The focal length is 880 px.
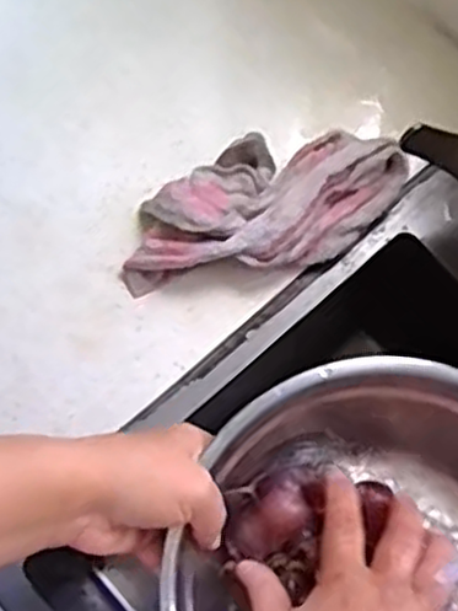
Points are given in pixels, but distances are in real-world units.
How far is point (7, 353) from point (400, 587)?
0.312 metres

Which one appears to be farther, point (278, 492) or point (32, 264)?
point (32, 264)

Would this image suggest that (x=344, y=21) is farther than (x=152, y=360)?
Yes

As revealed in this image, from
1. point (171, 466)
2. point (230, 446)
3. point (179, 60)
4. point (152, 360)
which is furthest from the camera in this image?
point (179, 60)

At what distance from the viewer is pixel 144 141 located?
65.2cm

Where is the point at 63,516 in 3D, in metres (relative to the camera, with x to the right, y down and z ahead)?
(-0.083, 0.106, 0.432)

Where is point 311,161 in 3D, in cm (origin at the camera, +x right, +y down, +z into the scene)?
(5.8, -10.1, 62.8)

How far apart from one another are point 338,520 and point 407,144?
0.227 m

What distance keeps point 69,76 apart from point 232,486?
334 millimetres

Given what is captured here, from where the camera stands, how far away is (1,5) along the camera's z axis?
26.01 inches

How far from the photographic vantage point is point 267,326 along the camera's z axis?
0.621 meters

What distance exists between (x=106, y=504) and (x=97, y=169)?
29.2cm

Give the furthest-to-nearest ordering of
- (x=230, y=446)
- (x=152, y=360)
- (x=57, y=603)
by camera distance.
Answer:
(x=57, y=603)
(x=152, y=360)
(x=230, y=446)

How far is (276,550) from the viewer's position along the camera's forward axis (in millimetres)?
522

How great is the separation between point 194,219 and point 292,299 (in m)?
0.093

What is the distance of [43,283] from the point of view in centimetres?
62.1

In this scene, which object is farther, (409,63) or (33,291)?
(409,63)

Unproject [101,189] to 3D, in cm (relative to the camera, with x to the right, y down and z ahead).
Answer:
(-9.3, -8.3, 64.1)

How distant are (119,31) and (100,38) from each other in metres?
0.017

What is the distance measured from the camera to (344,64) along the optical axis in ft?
2.295

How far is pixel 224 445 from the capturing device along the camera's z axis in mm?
489

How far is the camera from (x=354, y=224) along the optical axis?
621 millimetres

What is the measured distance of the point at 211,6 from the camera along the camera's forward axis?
69.2 centimetres
